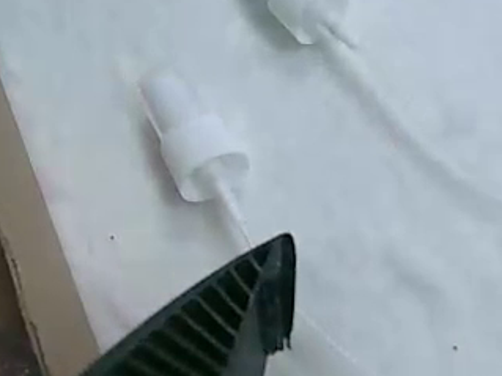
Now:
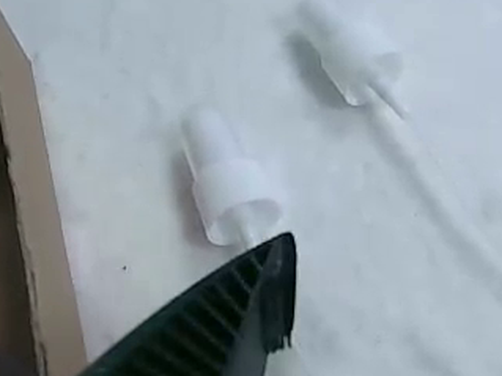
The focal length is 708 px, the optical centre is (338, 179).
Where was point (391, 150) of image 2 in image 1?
[348, 83]
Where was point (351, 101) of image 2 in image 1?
[303, 40]
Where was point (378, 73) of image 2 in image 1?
[325, 8]
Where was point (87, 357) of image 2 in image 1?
[90, 326]
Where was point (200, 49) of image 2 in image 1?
[150, 12]
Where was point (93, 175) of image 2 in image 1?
[67, 154]
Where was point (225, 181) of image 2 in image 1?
[188, 142]
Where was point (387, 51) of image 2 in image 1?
out of view
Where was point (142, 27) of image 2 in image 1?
out of view
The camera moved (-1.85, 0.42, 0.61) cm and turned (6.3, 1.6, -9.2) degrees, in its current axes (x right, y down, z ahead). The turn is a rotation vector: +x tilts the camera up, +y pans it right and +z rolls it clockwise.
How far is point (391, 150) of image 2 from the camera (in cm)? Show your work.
In image 1: (348, 83)
Lens distortion: small
Corrected for the turn = (348, 83) rotated by (-6.3, -1.6, 9.2) degrees = (337, 162)
Shift in x = 337 - 391 = -54 px
Pixels from centre = 337 - 338 = -1 px
Depth = (focal length · move right - pixels from centre · move ahead) / shift = (708 · (-1.85) - (-1) · 0.61) / (-54) = (-1309.8 - (-0.61)) / (-54) = -1309.19 / (-54) = 24.2 cm
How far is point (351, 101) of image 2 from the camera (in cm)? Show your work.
In image 1: (303, 40)
Lens distortion: small
Corrected for the turn = (303, 40) rotated by (-6.3, -1.6, 9.2) degrees = (300, 114)
Shift in x = 300 - 351 = -51 px
Pixels from centre = 300 - 338 = -38 px
Depth = (focal length · move right - pixels from centre · move ahead) / shift = (708 · (-1.85) - (-38) · 0.61) / (-51) = (-1309.8 - (-23.18)) / (-51) = -1286.62 / (-51) = 25.2 cm
